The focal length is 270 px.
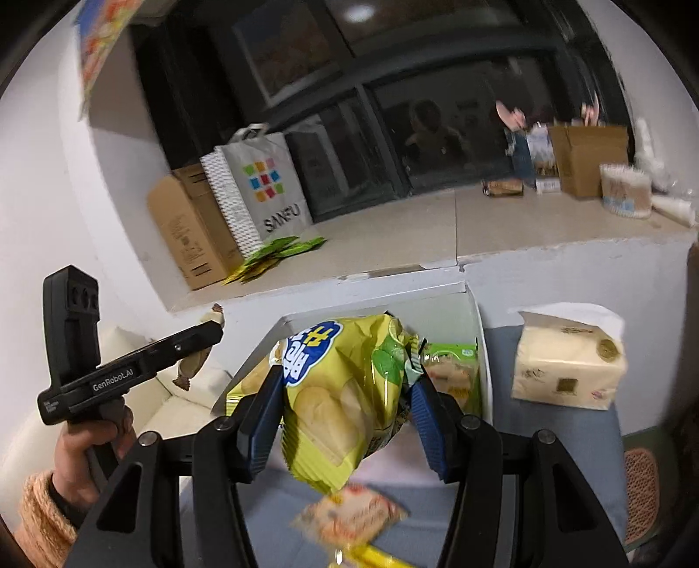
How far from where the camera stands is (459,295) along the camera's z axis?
0.319 meters

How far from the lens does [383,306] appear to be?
0.363m

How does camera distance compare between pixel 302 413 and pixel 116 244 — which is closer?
pixel 302 413

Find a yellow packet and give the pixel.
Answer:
[376,559]

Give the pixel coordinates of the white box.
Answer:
(474,314)

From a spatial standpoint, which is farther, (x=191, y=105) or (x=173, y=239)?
(x=191, y=105)

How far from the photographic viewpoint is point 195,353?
0.604ft

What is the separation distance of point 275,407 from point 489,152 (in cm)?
90.6

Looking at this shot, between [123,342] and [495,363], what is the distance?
1438mm

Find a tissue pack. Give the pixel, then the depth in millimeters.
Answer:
(568, 372), 194 millimeters

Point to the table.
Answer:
(581, 458)

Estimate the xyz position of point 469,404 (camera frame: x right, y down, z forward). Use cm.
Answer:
(12.3, 10.1, 23.0)

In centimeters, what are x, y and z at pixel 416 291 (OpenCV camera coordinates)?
(9.3, -1.3, 33.8)

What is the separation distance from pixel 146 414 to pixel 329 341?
1.359 metres

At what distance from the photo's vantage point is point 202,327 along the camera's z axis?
185mm

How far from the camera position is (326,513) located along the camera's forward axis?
0.672 ft

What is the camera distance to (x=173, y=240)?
0.776 metres

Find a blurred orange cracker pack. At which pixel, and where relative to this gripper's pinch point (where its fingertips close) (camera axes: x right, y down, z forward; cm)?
[349,520], offset (0.4, 16.8, 6.0)

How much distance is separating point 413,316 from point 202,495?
337mm

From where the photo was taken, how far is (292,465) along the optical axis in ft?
0.314

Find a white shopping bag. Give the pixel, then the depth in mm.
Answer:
(261, 188), 813 mm

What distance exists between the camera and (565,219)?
321 millimetres

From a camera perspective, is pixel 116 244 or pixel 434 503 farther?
pixel 116 244
